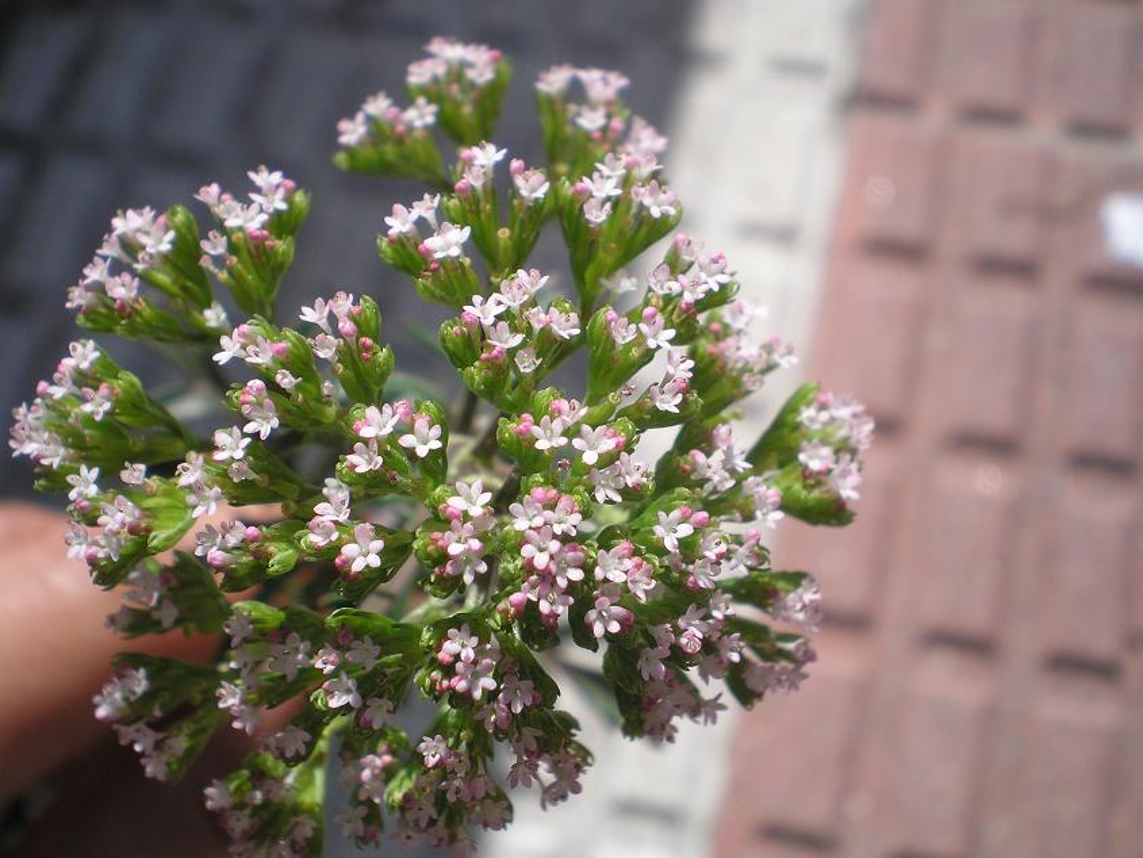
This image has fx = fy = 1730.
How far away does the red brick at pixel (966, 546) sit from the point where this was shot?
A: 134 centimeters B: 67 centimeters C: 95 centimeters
B: 67 centimeters

